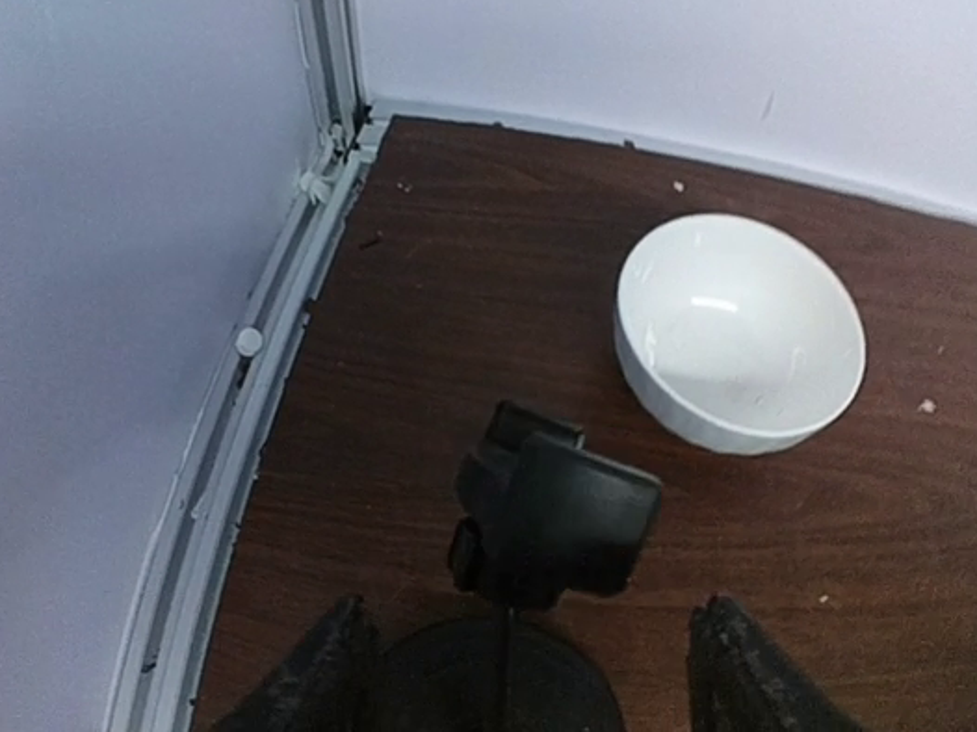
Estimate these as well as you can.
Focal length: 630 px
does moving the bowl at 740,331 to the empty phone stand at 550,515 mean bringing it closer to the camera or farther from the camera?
Closer
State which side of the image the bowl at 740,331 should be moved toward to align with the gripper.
Left
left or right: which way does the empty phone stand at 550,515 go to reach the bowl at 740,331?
Right
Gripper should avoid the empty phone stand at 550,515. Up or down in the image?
Down
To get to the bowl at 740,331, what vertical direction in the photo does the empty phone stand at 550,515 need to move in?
Up
